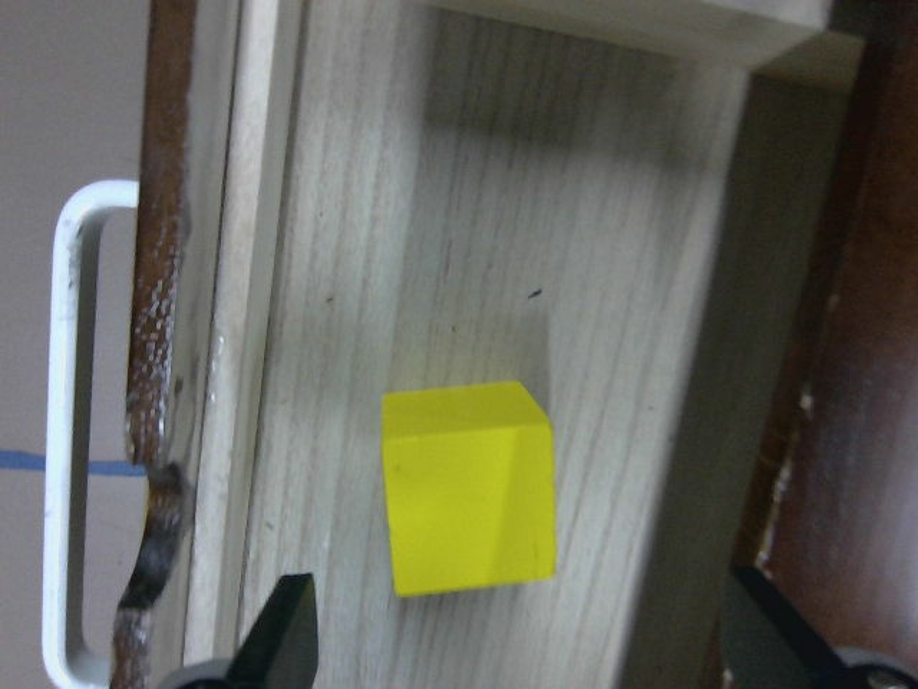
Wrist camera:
Left/right offset of the yellow block seen at (466, 451) with respect to the end effector, in inches?
0.5 in to the left.
What is the forward (approach-axis) distance from the jaw tips to the yellow block seen at (466, 451)?
A) 1.3 in
B) 1.9 in
A
Work out whether, in its camera frame, the gripper shifts up or down to point straight at the yellow block seen at (466, 451).
A) down
B) up
B
